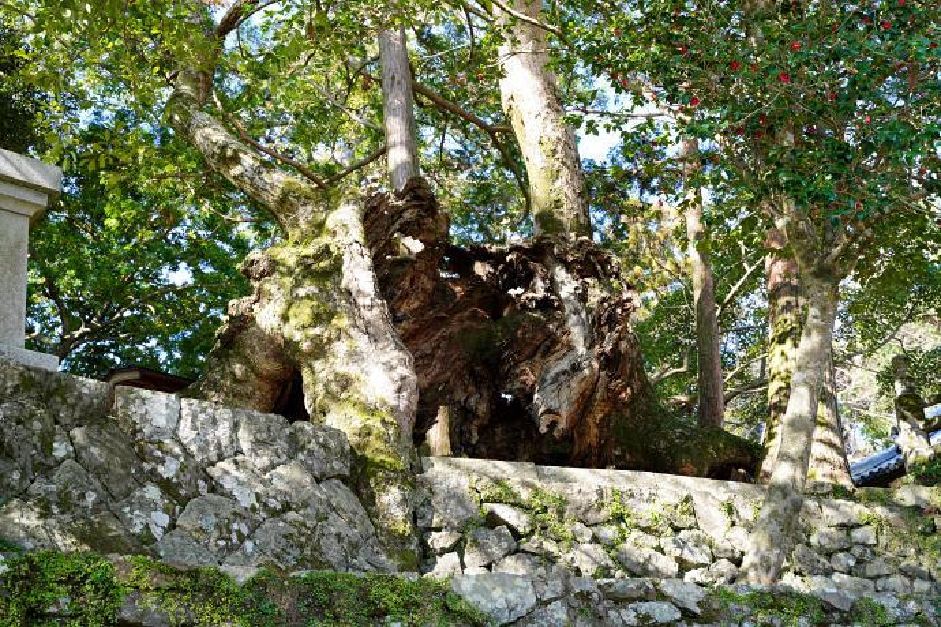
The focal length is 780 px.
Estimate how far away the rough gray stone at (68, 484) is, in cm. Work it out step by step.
Endpoints: (26, 494), (109, 495)
Actual span ~ 37.3 cm
Span in the image = sqrt((109 - 26)**2 + (495 - 494)**2) = 83 px
Depth = focal length * actual span / span in the image = 780 * 37.3 / 83 = 350.5 cm
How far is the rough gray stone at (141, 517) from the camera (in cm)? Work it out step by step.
Endpoints: (130, 492), (168, 530)
Actual span ~ 25.4 cm
Span in the image = sqrt((168 - 130)**2 + (530 - 492)**2) = 54 px
Depth = focal length * actual span / span in the image = 780 * 25.4 / 54 = 366.9 cm
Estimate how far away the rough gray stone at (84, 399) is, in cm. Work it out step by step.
Endpoints: (47, 401), (113, 401)
Actual span ~ 32.1 cm
Span in the image = 113 - 47 = 66 px
Depth = focal length * actual span / span in the image = 780 * 32.1 / 66 = 379.4 cm
